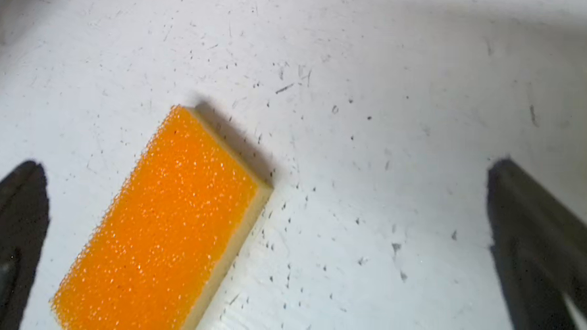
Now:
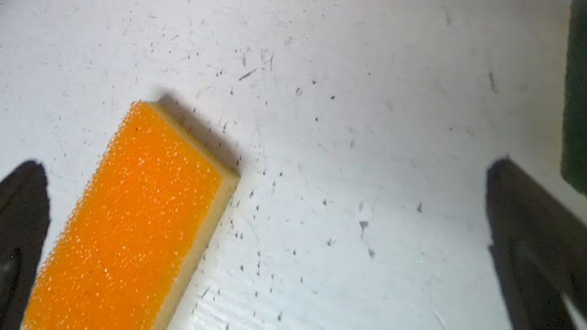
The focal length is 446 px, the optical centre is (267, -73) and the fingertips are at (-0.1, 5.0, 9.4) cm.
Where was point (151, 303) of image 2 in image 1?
[182, 303]
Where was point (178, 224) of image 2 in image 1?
[212, 228]
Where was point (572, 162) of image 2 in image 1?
out of view
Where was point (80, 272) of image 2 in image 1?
[114, 266]
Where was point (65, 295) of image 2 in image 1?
[98, 287]
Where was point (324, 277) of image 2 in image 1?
[353, 295]
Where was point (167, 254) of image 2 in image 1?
[200, 256]
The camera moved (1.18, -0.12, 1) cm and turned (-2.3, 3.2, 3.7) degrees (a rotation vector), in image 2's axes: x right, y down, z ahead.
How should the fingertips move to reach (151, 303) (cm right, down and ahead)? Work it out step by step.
In image 1: (182, 303)
Lens distortion: small
Corrected for the turn = (182, 303) rotated by (2.3, -3.2, -3.7) degrees = (183, 282)
Shift in x = 183 - 151 = 32 px
Pixels from centre = 183 - 267 = -84 px
Depth = (focal length * move right - pixels from centre * move ahead) / shift = (446 * 1.18 - (-84) * 1) / 32 = (526.28 - (-84)) / 32 = 610.28 / 32 = 19.1 cm
Right of the camera: about -5.0 cm
Down from the camera: about 15.1 cm
From the fingertips = (right, down, depth) - fingertips = (-5.0, 15.1, 19.1) - (-0.1, 5.0, 9.4) = (-4.9, 10.1, 9.7) cm
Is that point where the fingertips would close? no
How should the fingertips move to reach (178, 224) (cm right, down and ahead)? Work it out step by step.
In image 1: (212, 228)
Lens distortion: small
Corrected for the turn = (212, 228) rotated by (2.3, -3.2, -3.7) degrees = (207, 208)
Shift in x = 207 - 178 = 29 px
Pixels from centre = 207 - 267 = -60 px
Depth = (focal length * move right - pixels from centre * move ahead) / shift = (446 * 1.18 - (-60) * 1) / 29 = (526.28 - (-60)) / 29 = 586.28 / 29 = 20.2 cm
Right of the camera: about -4.1 cm
Down from the camera: about 12.6 cm
From the fingertips = (right, down, depth) - fingertips = (-4.1, 12.6, 20.2) - (-0.1, 5.0, 9.4) = (-4.0, 7.6, 10.8) cm
Is that point where the fingertips would close? no
